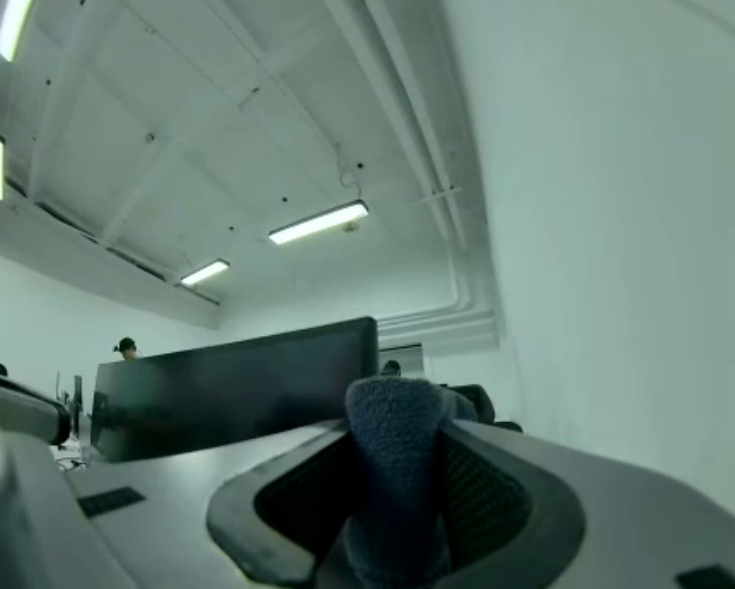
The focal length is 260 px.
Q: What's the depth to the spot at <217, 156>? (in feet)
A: 7.9 ft
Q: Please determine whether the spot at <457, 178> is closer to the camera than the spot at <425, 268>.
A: yes
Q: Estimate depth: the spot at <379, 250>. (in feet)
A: 12.5 ft
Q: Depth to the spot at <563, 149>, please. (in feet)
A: 1.1 ft
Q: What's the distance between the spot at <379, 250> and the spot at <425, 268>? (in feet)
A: 2.6 ft
